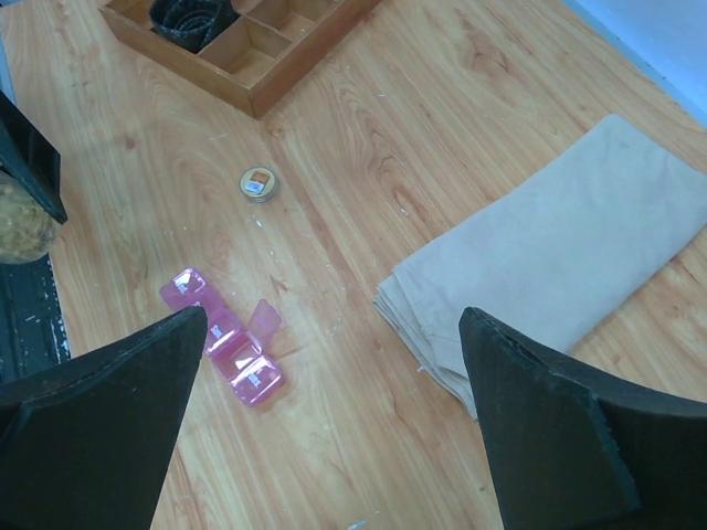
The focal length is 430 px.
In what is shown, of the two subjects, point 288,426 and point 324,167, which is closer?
point 288,426

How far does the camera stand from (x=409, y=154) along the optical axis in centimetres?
48.1

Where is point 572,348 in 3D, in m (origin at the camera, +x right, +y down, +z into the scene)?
(0.200, 0.077, 0.383)

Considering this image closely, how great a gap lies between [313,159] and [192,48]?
7.71 inches

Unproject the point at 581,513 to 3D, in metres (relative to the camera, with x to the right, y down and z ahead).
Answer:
(0.042, 0.045, 0.076)

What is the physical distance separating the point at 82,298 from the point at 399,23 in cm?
50.9

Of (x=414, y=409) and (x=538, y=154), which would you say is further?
(x=538, y=154)

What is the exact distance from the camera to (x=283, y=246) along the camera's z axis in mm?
438

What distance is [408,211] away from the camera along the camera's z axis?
450 mm

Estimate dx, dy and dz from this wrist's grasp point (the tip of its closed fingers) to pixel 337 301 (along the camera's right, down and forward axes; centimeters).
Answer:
(-0.6, 1.8, 26.2)

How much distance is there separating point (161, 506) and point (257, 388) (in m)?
0.12

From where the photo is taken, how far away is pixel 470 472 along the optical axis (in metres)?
0.34

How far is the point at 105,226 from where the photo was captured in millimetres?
457

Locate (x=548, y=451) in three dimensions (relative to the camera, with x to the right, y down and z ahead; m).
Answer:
(0.040, 0.038, 0.085)

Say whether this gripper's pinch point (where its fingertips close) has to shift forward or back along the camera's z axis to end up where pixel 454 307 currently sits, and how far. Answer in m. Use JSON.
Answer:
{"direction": "forward", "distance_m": 0.223}

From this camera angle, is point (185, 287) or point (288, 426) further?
point (185, 287)

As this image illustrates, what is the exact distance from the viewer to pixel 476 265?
1.283 feet

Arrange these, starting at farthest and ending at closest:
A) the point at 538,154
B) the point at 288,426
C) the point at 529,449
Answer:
the point at 538,154 > the point at 288,426 > the point at 529,449

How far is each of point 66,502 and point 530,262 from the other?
0.38m

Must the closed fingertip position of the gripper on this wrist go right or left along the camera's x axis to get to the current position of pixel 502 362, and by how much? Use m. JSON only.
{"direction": "right", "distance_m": 0.046}

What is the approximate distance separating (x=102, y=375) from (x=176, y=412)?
4.2 cm

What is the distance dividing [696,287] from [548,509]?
0.43 meters

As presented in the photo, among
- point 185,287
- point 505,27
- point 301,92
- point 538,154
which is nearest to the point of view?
point 185,287

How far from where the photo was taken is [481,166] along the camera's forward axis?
470 mm

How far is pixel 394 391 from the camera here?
14.74 inches

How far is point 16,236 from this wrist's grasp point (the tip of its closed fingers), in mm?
229

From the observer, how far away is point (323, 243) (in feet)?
1.44
